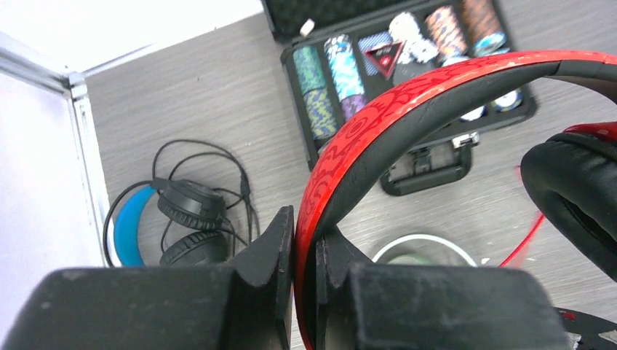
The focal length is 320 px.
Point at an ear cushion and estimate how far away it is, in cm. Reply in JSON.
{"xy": [200, 249], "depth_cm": 44.3}
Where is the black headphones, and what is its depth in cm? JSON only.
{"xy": [191, 203], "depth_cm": 44.6}
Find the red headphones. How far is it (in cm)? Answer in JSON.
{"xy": [568, 167], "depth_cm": 12.1}
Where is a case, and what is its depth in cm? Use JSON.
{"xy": [359, 18], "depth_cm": 47.8}
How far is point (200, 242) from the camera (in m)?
0.45
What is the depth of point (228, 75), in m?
0.56
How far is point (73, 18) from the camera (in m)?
0.50
